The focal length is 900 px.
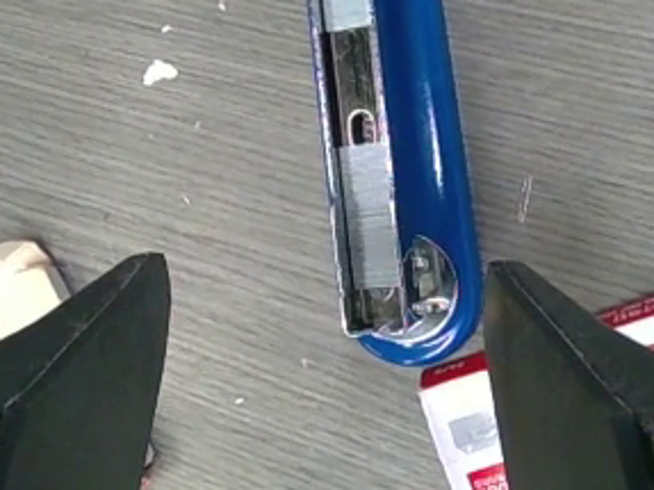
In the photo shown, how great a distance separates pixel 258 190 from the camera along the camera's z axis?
0.250 meters

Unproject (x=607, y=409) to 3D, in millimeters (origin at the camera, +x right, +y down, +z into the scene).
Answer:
(27, 15, 86)

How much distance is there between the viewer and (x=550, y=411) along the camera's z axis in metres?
0.107

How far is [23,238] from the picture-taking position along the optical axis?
27.8cm

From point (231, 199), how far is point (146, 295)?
4.62 inches

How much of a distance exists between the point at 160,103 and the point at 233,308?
2.47 inches

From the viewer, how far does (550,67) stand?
0.722 feet

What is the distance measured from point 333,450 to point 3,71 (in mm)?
152

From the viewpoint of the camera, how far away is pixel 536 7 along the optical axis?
21.9cm

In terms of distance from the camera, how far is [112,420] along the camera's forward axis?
118mm

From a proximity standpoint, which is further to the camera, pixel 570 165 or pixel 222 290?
pixel 222 290

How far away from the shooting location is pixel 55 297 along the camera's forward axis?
267mm

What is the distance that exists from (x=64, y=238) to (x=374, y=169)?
114mm

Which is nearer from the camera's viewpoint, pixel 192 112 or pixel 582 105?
pixel 582 105

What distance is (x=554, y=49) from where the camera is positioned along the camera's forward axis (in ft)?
0.719

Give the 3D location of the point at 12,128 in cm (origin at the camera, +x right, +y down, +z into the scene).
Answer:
(-9.7, -3.6, 27.6)

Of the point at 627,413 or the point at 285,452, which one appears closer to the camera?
the point at 627,413

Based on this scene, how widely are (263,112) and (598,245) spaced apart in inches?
3.78

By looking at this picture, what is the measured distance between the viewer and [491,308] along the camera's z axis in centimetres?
14.6

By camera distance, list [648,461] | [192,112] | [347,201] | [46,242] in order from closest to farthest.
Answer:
1. [648,461]
2. [347,201]
3. [192,112]
4. [46,242]

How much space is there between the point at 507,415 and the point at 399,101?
9.7 centimetres

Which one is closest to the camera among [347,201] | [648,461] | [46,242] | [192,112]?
[648,461]

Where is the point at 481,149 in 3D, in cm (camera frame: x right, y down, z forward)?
(4.0, -2.5, 22.8)
